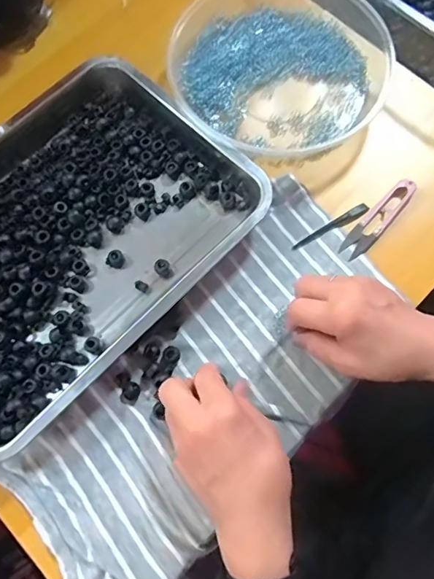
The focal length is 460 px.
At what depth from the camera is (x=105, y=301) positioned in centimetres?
43.9

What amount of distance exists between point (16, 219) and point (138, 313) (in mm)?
150

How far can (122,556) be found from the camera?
384 millimetres

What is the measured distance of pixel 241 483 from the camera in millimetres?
329

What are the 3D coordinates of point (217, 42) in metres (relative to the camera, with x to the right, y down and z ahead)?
(0.001, -0.271, 0.500)

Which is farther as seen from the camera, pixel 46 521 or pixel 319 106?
pixel 319 106

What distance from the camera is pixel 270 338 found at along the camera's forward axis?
426 millimetres

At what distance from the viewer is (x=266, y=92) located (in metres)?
0.490

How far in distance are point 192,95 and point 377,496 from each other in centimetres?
51.2

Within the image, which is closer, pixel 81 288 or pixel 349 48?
pixel 81 288

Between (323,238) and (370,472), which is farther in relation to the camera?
(370,472)

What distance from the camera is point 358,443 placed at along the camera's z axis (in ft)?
1.946

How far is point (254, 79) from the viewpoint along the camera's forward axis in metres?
0.491

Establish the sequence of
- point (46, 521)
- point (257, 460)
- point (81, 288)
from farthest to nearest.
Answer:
point (81, 288), point (46, 521), point (257, 460)

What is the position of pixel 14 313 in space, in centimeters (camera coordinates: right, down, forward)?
(-18.4, 2.2, 42.3)

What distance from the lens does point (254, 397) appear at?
16.18 inches

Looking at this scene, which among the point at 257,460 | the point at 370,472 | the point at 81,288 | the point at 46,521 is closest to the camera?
the point at 257,460

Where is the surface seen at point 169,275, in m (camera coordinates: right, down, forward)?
(-0.045, -0.014, 0.444)

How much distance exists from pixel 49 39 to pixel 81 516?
502 mm

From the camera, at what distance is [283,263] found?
1.460ft

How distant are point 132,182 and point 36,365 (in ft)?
0.646

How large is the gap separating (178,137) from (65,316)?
0.690 ft

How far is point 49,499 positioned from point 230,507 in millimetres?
166
